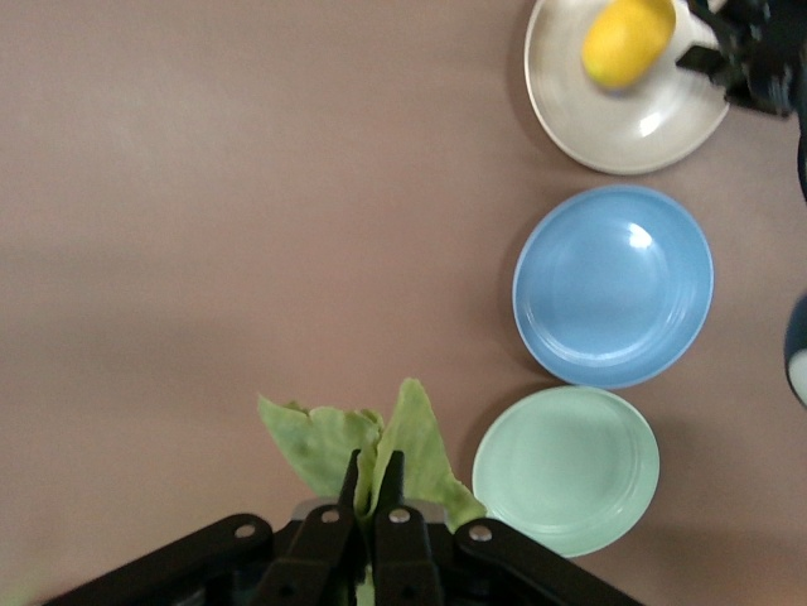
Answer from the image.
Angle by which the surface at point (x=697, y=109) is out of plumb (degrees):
70
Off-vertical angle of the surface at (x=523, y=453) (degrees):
88
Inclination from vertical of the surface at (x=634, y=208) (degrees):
69
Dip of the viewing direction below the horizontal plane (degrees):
79
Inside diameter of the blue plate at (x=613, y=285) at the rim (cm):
18.4
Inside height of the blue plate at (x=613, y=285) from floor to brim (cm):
1.8
